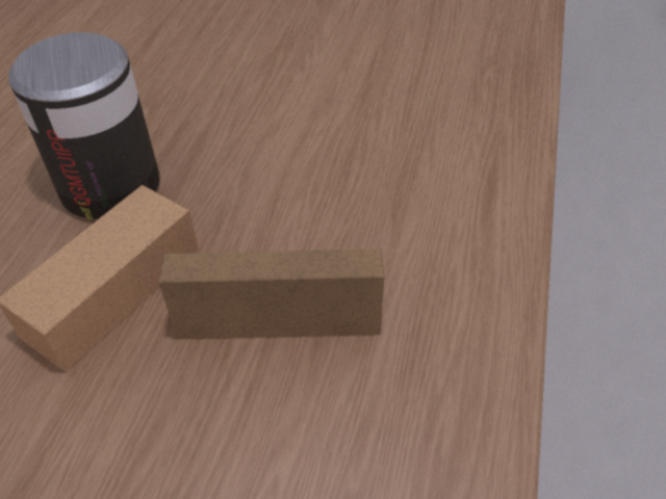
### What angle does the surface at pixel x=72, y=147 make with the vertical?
0 deg

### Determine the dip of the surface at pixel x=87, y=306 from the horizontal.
89 deg

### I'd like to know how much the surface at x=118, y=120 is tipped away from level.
90 deg

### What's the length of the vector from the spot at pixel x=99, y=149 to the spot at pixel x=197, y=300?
0.128m

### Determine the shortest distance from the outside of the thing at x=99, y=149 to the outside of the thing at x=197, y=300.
0.098m

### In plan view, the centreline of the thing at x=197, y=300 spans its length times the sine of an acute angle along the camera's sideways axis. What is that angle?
90 deg

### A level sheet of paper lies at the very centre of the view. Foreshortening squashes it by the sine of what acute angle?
48 deg

